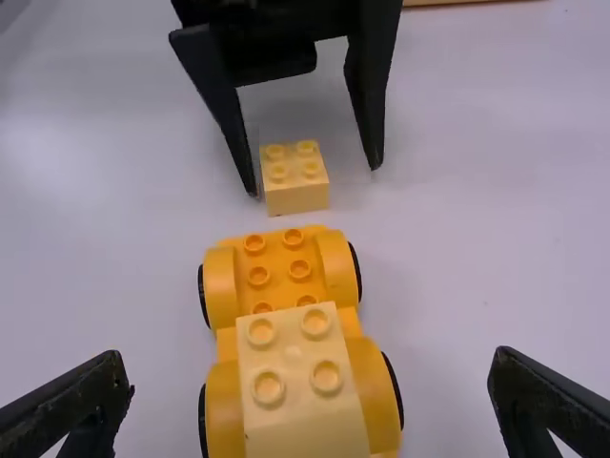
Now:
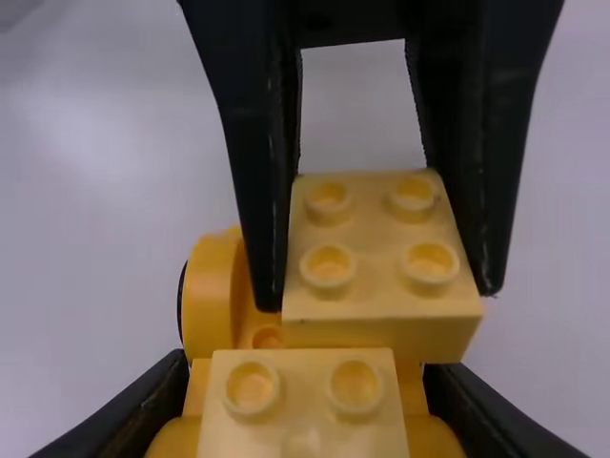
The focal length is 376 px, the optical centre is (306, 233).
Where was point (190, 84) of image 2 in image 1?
[166, 116]
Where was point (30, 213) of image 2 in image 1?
[49, 234]
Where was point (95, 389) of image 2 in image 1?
[134, 359]
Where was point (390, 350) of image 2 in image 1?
[333, 302]
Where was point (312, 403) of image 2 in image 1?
[293, 334]
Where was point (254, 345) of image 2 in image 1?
[252, 312]
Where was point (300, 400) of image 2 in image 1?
[286, 333]
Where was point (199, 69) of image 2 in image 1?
[172, 101]
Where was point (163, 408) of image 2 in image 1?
on the gripper
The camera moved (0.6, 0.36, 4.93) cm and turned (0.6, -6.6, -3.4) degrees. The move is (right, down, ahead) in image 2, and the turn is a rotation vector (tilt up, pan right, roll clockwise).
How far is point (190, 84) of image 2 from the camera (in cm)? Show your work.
In image 1: (166, 116)
Lens distortion: small
Corrected for the turn = (166, 116) rotated by (-0.6, 6.6, 3.4) degrees = (221, 118)
Shift in y = 118 - 84 = 34 px
Pixels from centre = 118 - 233 = -115 px
Depth = (focal length × move down - pixels from centre × move ahead) / shift = (376 × 0.36 - (-115) × 4.93) / 34 = (135.36 - (-566.95)) / 34 = 702.31 / 34 = 20.7 cm
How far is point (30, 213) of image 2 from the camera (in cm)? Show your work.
In image 1: (49, 234)
Lens distortion: small
Corrected for the turn = (49, 234) rotated by (-0.6, 6.6, 3.4) degrees = (108, 225)
Shift in x = 108 - 30 = 78 px
Pixels from centre = 108 - 306 = -198 px
Depth = (focal length × move right - pixels from centre × move ahead) / shift = (376 × 0.6 - (-198) × 4.93) / 78 = (225.6 - (-976.14)) / 78 = 1201.74 / 78 = 15.4 cm
